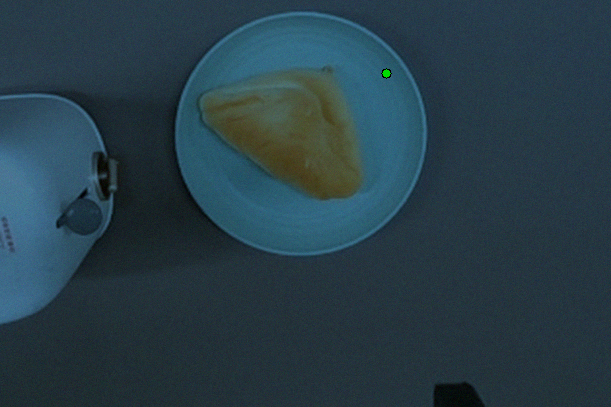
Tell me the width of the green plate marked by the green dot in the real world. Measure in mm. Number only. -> 203
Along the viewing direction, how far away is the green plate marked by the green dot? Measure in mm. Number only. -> 596
